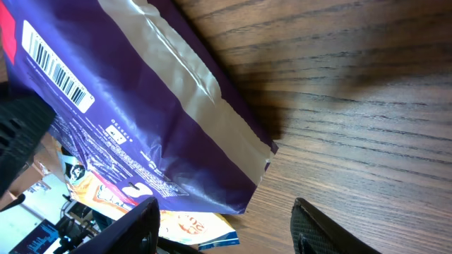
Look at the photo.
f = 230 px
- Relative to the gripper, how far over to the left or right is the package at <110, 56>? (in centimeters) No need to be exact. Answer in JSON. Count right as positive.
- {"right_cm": -4}
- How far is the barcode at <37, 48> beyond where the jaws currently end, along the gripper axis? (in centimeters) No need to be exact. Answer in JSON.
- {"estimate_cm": 2}
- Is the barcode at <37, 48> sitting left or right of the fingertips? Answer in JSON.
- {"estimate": "left"}
